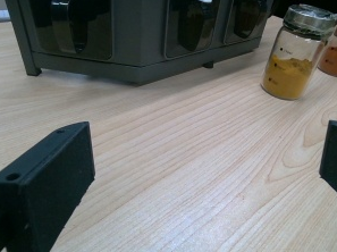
### More than 3 centimetres wide: is that true of the silver-lidded jar at <297, 50>?
Yes.

### Check the length of the silver-lidded jar at <297, 50>. Round it. Spell it out.
Eleven centimetres.

### distance from camera to the silver-lidded jar at <297, 50>? Round it. Spell it out.
Twenty-nine centimetres.

